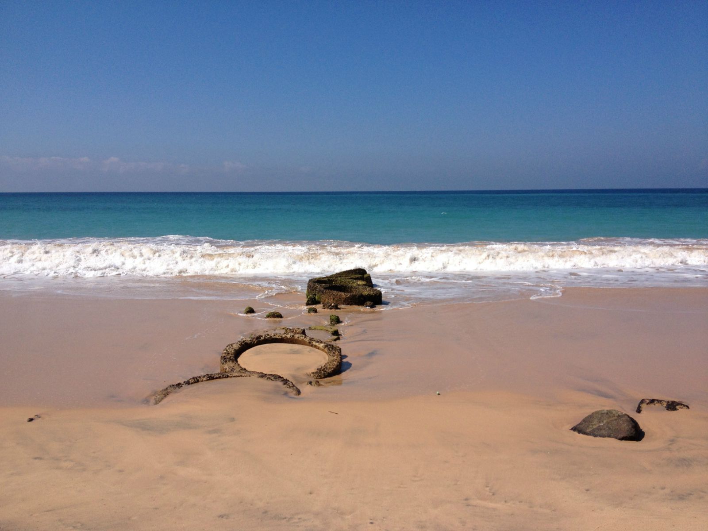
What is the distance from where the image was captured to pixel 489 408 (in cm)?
419

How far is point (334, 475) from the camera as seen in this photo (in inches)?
120

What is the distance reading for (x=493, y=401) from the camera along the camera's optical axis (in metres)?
4.37

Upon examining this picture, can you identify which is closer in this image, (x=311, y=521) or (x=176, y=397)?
(x=311, y=521)

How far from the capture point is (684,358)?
5500 mm

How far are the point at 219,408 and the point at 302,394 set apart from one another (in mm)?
789

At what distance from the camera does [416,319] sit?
23.9ft

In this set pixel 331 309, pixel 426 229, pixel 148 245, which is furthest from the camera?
pixel 426 229

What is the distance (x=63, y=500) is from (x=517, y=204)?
48832mm

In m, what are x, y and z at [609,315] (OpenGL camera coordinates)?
(3.87, -0.76, -7.32)

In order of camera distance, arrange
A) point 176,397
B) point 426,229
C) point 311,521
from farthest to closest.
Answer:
point 426,229, point 176,397, point 311,521

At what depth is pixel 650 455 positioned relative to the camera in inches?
132

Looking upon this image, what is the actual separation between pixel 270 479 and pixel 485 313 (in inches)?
205

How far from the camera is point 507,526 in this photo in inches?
101

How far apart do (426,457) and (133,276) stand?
9486mm

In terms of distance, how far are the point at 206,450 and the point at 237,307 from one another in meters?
4.76

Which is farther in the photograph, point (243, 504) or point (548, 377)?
point (548, 377)

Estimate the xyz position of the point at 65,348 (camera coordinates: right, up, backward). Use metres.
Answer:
(-3.49, -1.00, -5.83)

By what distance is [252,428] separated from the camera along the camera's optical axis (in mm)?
3695

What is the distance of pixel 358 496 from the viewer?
2832 mm

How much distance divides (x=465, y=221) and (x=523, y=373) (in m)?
22.7

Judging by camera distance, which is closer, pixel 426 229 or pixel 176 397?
pixel 176 397

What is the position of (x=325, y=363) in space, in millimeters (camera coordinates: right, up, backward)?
(-307, -1058, -5180)
